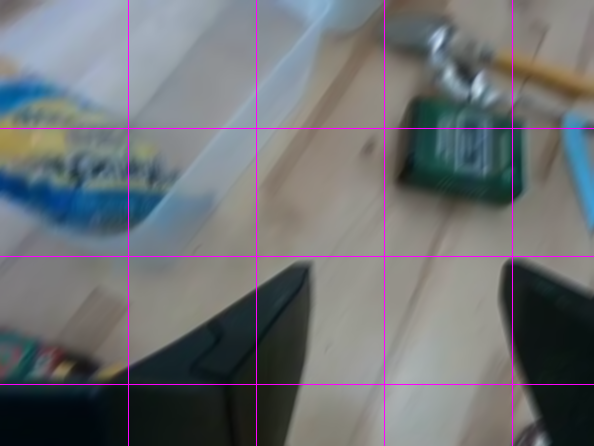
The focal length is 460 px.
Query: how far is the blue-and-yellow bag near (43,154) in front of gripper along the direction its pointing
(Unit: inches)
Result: 3.3 inches
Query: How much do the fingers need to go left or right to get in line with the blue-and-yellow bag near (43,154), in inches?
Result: 5.6 inches left
